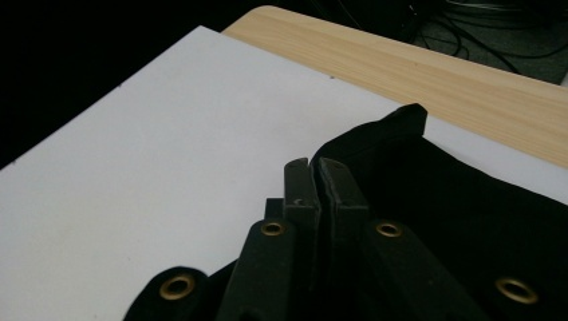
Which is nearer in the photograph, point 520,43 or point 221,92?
point 221,92

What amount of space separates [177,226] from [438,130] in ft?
0.653

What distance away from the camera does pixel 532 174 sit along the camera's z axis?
0.576ft

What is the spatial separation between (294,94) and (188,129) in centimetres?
10.1

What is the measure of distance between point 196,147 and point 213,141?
16 millimetres

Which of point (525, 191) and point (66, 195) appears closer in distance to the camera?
point (525, 191)

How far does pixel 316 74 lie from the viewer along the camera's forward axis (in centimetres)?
27.0

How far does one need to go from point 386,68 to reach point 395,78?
0.66 inches

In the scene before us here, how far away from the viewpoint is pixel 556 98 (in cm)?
22.7

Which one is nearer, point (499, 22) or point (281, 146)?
point (281, 146)

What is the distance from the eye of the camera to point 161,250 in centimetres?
19.9

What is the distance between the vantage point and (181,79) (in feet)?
1.020

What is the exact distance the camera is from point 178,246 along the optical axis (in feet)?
0.651

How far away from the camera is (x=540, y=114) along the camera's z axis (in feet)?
0.727

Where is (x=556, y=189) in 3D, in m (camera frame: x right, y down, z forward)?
(0.158, 0.017, 0.168)

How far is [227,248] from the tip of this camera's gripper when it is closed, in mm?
104

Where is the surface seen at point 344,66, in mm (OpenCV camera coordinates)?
(63, -97, 299)

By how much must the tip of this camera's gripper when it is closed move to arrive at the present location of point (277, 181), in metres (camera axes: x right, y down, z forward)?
(-0.013, 0.009, 0.100)

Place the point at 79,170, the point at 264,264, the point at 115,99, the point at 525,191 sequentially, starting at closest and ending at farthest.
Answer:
1. the point at 264,264
2. the point at 525,191
3. the point at 79,170
4. the point at 115,99

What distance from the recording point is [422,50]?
0.289m

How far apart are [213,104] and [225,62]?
0.064 m

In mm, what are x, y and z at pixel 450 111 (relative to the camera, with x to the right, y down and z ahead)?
(139, -40, 240)

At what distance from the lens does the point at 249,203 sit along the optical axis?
0.676 feet

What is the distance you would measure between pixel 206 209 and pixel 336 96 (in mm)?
140

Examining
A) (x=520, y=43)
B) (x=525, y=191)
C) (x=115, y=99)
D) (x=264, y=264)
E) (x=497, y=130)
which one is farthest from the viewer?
(x=520, y=43)

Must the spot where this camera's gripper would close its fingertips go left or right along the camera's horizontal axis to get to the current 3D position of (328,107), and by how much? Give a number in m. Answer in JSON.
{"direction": "right", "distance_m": 0.029}

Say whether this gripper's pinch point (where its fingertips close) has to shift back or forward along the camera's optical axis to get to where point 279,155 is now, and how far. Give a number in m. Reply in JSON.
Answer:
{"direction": "forward", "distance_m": 0.113}
